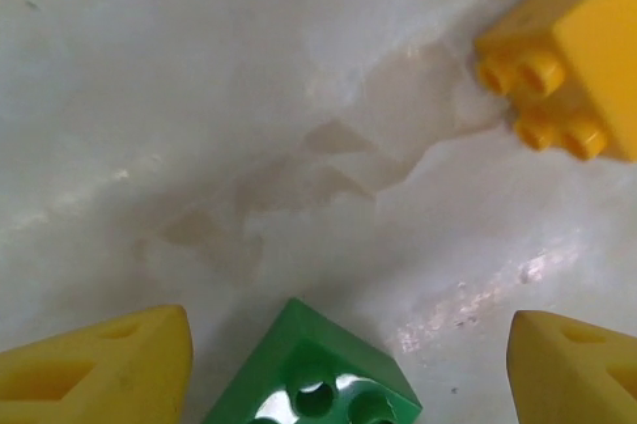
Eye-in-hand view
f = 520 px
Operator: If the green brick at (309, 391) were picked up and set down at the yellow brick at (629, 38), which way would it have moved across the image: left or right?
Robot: right
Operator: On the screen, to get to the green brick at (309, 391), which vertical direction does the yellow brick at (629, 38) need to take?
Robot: down
